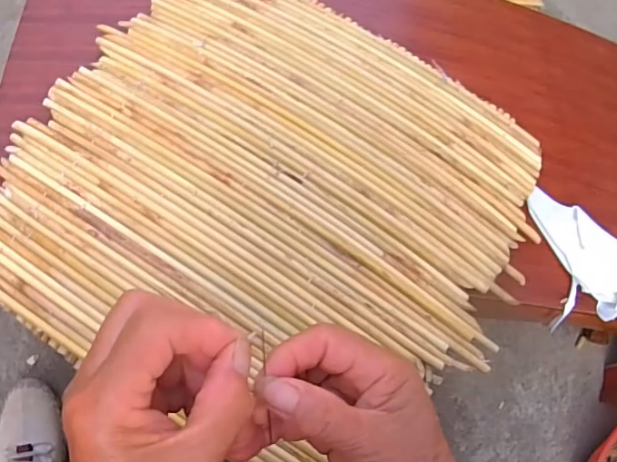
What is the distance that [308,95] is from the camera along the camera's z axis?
595mm

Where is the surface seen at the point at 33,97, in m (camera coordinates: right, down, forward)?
(-0.283, -0.153, 0.535)

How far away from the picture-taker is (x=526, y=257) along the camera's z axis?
59.7 centimetres

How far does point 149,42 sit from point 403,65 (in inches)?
11.20

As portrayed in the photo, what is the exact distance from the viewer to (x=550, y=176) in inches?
26.76

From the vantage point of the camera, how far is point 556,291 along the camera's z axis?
607 millimetres

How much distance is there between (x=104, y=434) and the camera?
0.18m

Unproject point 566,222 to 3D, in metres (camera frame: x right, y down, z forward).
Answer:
(0.318, -0.021, 0.635)

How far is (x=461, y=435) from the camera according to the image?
74.0 centimetres

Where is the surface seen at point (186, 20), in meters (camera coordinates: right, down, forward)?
(-0.126, -0.244, 0.598)

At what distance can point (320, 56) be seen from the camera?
61.4cm

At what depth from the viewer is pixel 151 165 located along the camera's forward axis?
1.748ft

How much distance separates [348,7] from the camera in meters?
0.69
